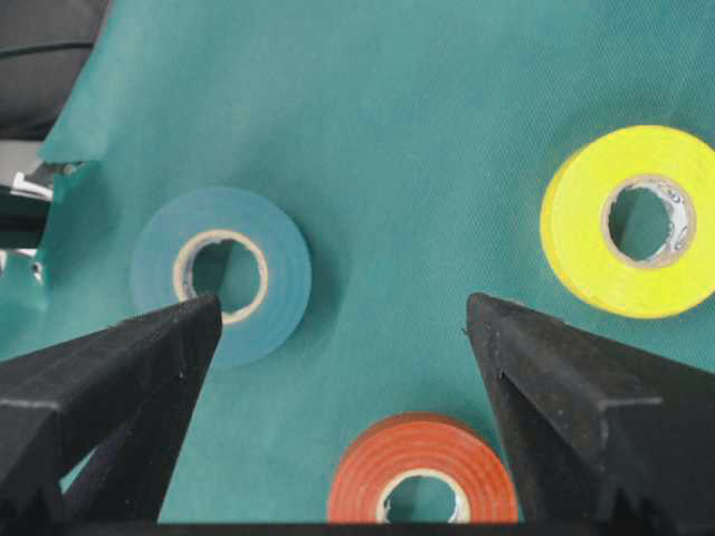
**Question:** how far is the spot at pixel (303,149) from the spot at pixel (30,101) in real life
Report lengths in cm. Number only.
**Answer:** 11.0

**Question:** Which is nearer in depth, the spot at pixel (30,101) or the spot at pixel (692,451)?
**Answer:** spot at pixel (692,451)

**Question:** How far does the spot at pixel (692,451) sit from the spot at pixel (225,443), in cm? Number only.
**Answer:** 24.2

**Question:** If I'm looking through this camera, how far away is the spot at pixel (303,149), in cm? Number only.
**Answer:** 28.6

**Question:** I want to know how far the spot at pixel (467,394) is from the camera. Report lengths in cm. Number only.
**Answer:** 29.4

